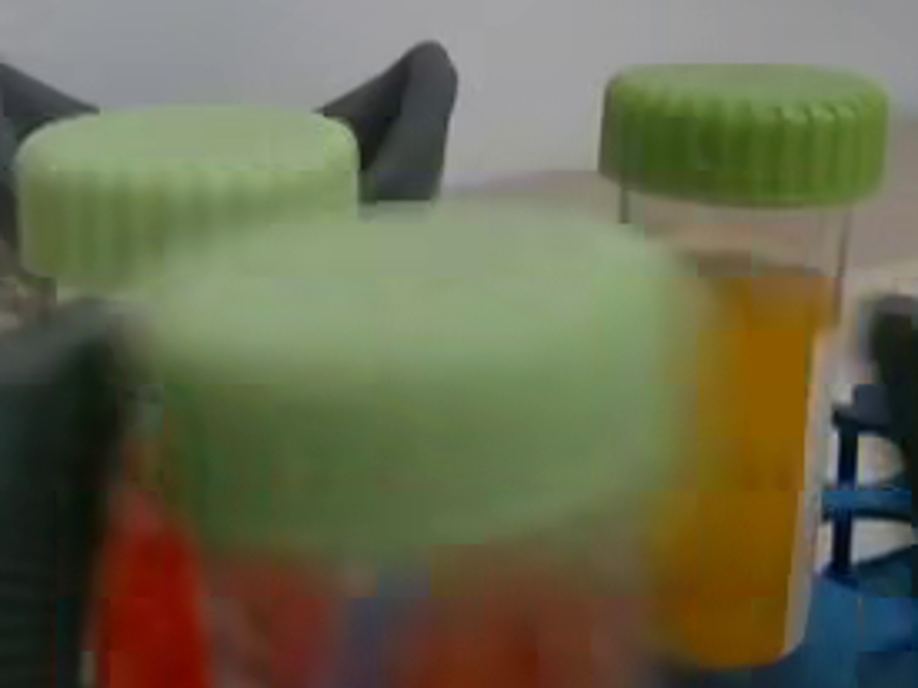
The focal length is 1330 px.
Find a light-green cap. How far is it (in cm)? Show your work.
Location: (135, 188)
Edges: (22, 212), (357, 175)
Span in the image = √((357 - 22)² + (212 - 175)²) = 337 px
Physical span ≈ 3.2 cm
Depth = focal length × physical span / span in the image = 1330 × 3.2 / 337 = 12.6 cm
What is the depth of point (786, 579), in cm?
17.4
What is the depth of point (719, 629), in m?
0.18
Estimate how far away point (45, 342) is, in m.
0.09
